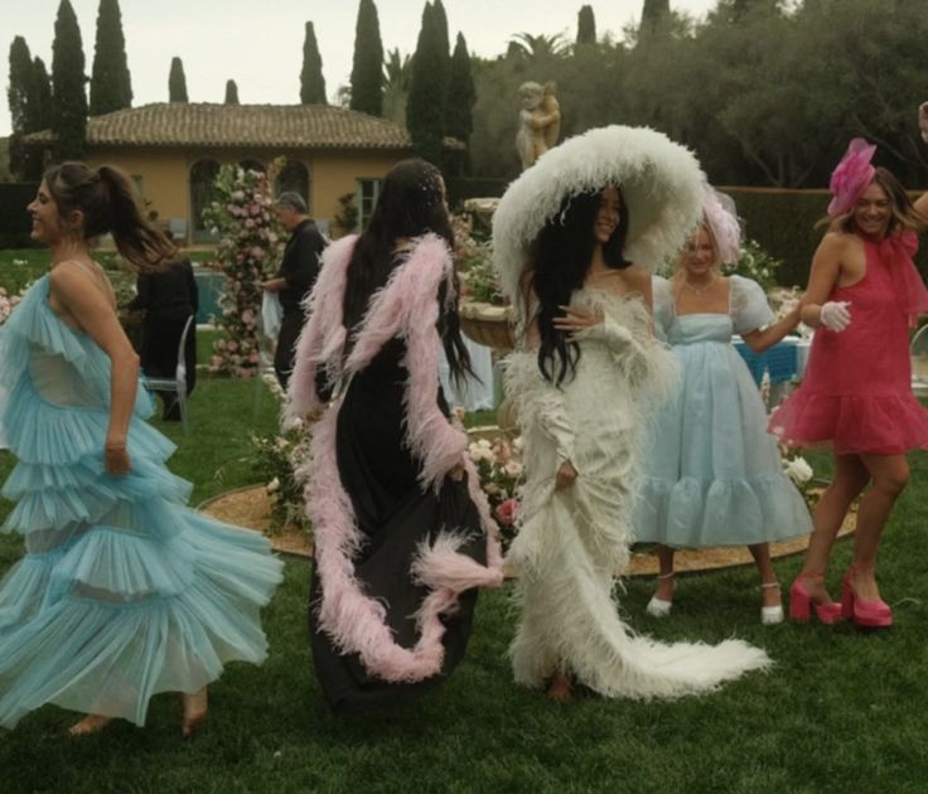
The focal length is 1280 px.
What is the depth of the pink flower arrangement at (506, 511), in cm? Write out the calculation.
Edges: (509, 498), (509, 525)
True size ~ 13.5 cm
Size in pixels = 525 - 498 = 27 px
Distance = focal length * true size / size in pixels = 1280 * 13.5 / 27 = 640.0 cm
